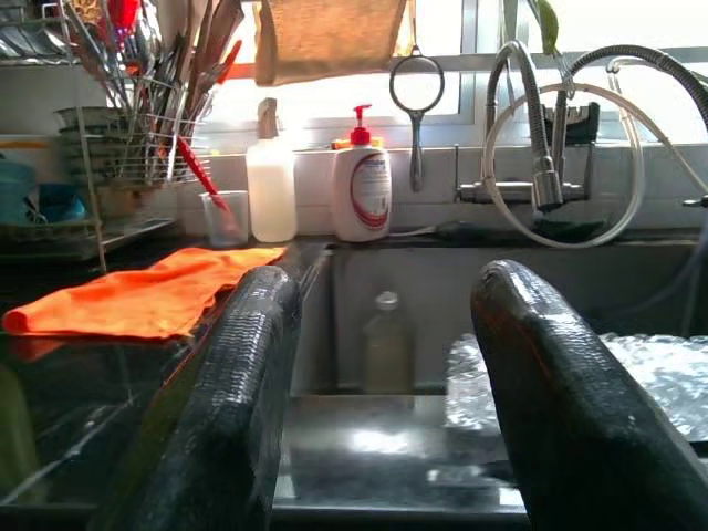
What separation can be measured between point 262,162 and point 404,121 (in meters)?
0.232

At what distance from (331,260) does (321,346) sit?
0.490ft

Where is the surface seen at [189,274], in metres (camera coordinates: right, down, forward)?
(-0.173, 0.012, 0.462)

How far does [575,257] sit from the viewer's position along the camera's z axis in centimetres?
61.9

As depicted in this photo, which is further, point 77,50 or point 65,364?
point 77,50

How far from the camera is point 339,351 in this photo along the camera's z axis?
25.98 inches

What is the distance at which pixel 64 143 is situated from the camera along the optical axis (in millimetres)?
580

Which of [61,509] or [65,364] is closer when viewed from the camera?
[61,509]

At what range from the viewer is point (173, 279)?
450mm

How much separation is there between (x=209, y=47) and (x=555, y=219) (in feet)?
1.799

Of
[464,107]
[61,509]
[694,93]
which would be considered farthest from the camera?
[464,107]

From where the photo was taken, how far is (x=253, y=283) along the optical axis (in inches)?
3.51

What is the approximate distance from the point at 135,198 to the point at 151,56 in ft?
0.643

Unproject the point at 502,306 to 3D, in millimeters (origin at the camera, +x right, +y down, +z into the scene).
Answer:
(29, 8, 85)

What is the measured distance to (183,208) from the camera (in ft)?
2.233

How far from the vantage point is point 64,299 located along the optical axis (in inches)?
14.67

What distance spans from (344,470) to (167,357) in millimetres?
167

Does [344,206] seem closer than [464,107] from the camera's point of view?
Yes

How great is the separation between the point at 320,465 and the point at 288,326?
119mm

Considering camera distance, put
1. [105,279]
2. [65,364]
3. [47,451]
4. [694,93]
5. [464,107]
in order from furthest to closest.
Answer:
1. [464,107]
2. [694,93]
3. [105,279]
4. [65,364]
5. [47,451]

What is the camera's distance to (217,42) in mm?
607

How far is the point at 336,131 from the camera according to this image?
73.4cm

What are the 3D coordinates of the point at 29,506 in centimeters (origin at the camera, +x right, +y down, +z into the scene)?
(-12.6, 9.5, 17.1)
